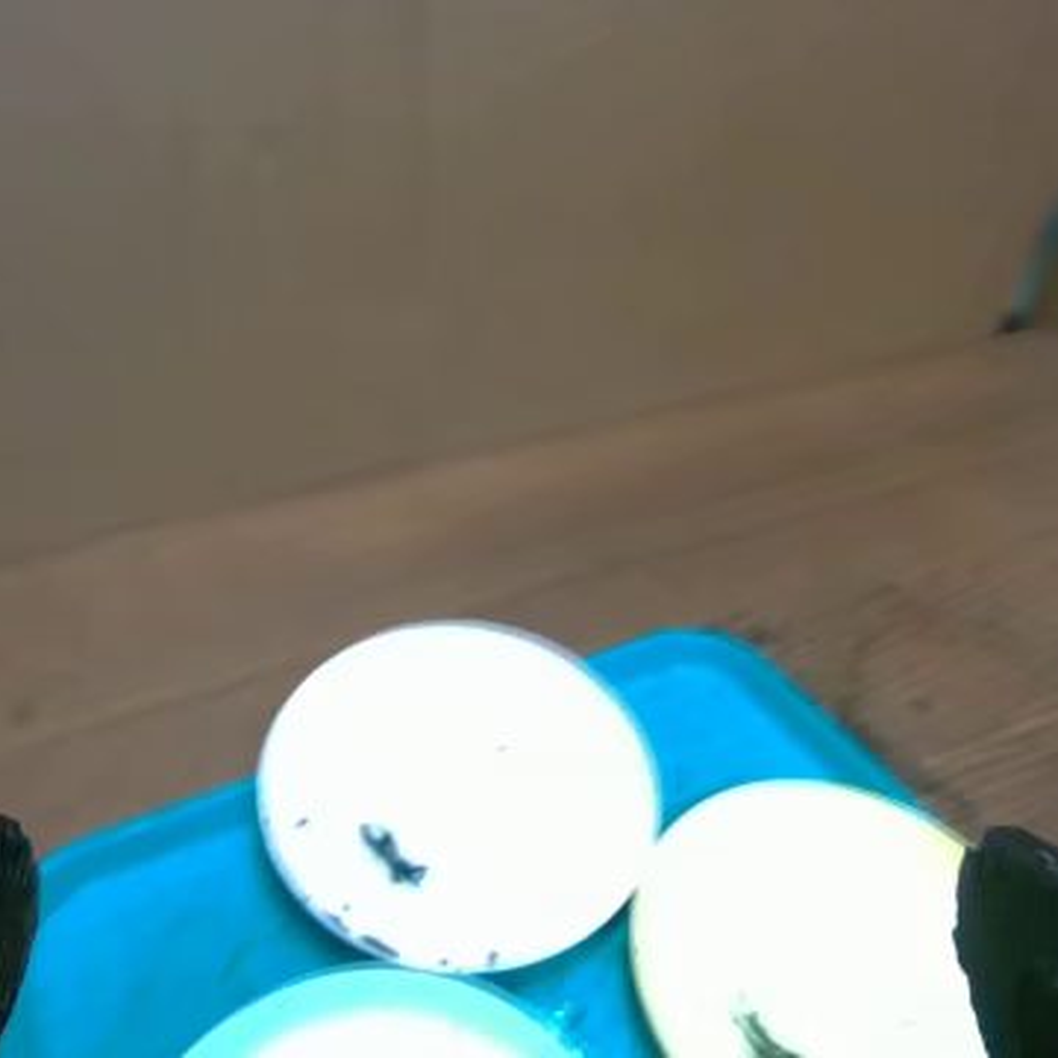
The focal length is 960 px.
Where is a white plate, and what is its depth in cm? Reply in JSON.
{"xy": [456, 774], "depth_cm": 47.1}
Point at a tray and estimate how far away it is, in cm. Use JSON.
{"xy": [177, 930], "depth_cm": 40.9}
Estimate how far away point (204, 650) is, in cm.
54.9
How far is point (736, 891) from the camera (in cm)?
44.1
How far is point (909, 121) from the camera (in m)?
0.766
